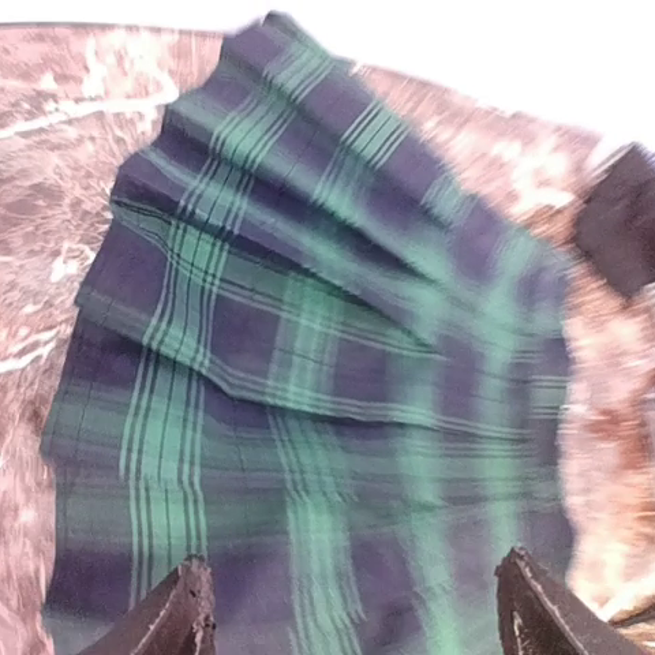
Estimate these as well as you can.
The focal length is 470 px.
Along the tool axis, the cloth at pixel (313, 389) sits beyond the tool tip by 0.187 metres.
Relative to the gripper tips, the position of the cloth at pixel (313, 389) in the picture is higher.
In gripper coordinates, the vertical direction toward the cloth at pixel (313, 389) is down.
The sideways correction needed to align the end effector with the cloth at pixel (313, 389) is 0.024 metres to the left.
